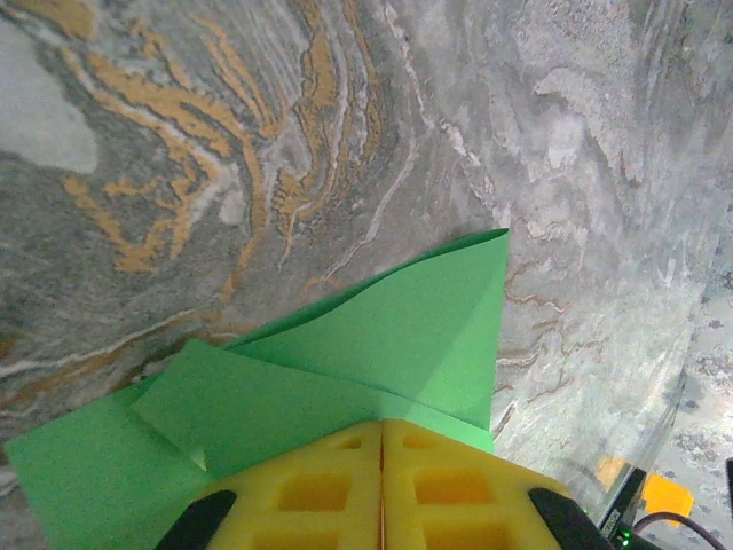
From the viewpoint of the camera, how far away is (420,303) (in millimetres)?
93

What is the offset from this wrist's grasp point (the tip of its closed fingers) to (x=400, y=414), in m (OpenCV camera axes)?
(0.005, -0.006, 0.002)

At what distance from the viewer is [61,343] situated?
0.048 m

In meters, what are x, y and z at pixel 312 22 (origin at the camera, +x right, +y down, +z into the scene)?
(-0.008, -0.034, 0.061)

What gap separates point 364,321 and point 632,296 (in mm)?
214

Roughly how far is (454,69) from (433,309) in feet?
0.157

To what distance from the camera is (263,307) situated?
0.067 m

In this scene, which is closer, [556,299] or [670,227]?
[556,299]

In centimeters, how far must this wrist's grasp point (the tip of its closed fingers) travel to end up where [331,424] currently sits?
1.7

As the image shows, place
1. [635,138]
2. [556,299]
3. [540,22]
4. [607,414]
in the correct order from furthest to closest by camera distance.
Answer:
[607,414] > [635,138] > [556,299] > [540,22]

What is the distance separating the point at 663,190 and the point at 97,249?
10.46 inches

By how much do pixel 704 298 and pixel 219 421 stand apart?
66.3 cm

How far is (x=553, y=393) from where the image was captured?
0.181 m

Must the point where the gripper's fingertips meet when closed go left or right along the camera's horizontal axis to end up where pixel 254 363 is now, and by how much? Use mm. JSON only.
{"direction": "left", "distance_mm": 19}

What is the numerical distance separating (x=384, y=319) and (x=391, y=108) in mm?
38

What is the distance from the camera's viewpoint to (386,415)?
0.091 meters

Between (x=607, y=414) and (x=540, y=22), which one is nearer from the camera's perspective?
(x=540, y=22)

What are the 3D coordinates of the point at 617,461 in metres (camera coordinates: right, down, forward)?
(0.191, 0.144, 0.345)

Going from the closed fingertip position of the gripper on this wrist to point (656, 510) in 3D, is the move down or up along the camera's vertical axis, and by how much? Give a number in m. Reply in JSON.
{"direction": "down", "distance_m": 0.226}

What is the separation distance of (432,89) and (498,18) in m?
0.026

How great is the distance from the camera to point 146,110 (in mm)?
49

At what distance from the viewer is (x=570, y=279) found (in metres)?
0.162

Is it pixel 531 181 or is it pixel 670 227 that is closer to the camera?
pixel 531 181

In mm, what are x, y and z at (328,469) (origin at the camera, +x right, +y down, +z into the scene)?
(-7, 30, 70)

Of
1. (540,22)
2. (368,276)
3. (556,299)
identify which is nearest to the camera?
(368,276)

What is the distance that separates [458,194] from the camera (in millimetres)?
96

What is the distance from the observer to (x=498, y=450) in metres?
0.152
